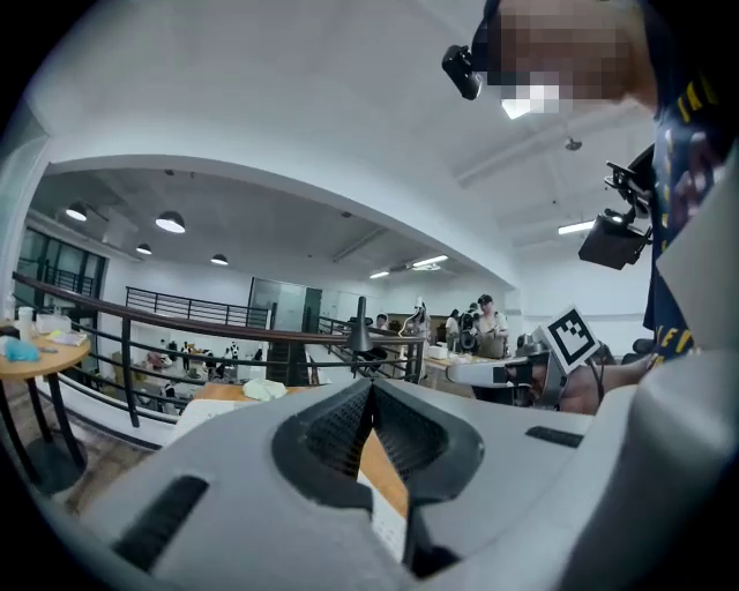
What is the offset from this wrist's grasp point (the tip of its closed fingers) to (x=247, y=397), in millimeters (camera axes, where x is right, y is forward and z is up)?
(-528, 489, -398)

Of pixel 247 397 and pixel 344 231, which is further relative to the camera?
pixel 344 231

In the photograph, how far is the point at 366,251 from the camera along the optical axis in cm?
587.4

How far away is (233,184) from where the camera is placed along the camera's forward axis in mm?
2763

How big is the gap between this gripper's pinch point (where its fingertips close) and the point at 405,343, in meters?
1.66

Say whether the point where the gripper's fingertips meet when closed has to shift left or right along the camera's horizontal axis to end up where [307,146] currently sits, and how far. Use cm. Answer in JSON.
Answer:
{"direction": "left", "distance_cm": 54.1}

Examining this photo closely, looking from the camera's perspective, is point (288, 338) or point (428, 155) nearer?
point (288, 338)

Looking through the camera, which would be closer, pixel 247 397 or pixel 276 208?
pixel 247 397

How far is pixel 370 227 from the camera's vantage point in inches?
180.21

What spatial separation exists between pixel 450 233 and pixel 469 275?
134.57 inches

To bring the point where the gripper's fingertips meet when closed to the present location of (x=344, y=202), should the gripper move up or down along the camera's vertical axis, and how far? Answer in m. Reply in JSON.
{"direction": "up", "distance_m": 0.855}

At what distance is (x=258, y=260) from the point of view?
5639 mm

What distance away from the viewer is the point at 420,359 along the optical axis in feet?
5.78

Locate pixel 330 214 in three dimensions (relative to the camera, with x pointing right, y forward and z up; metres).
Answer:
(-0.915, 4.022, 1.957)

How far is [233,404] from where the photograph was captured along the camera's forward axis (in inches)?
10.31

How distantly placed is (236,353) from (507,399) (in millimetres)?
7259

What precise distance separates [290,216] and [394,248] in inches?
127.67

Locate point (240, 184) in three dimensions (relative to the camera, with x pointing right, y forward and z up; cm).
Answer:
(-266.3, 281.0, 229.6)

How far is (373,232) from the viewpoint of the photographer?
4.58 m

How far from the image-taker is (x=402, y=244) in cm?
509.5

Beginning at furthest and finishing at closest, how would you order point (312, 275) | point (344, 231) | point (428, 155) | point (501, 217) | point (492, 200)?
point (312, 275), point (344, 231), point (501, 217), point (492, 200), point (428, 155)

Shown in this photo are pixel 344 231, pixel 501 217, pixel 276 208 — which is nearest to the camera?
pixel 501 217

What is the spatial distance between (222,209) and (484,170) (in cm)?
582.2

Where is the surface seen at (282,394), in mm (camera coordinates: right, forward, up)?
(-378, 662, -445)

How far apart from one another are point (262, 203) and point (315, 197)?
3271 millimetres

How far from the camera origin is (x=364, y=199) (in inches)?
57.48

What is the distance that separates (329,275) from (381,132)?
18.460ft
